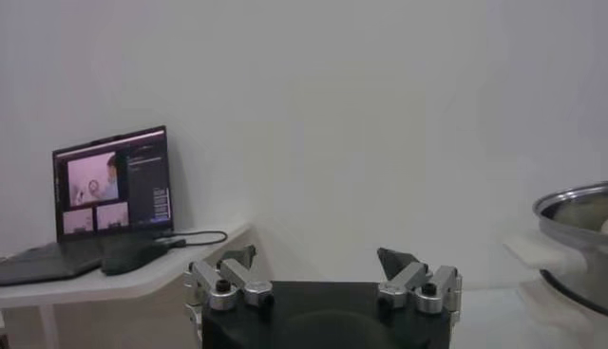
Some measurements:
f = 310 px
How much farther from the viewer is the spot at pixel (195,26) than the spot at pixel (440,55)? 12.7cm
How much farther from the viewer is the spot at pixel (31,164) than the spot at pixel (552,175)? 31.0cm
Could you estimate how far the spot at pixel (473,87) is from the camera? 61.1cm
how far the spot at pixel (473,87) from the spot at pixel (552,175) 22.2cm
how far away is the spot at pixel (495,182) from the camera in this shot 61.0cm
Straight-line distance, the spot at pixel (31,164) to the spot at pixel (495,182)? 119.9cm
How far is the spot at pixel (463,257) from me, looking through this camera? 63.1cm
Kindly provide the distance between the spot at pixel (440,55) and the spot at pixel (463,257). 41.0cm
